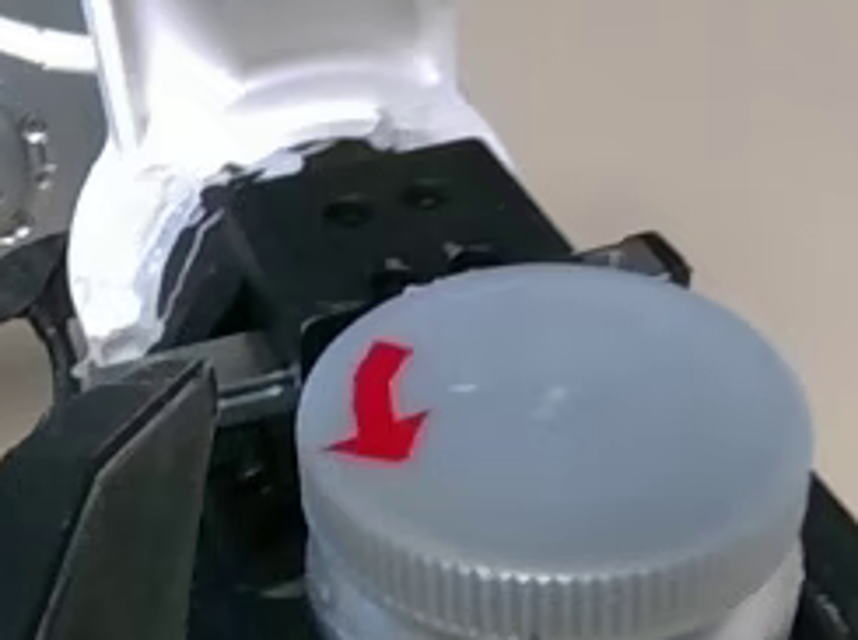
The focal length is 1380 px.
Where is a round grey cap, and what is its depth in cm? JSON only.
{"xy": [551, 452], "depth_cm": 13.9}
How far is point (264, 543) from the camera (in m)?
0.163
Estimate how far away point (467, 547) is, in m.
0.129
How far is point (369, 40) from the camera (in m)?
0.207
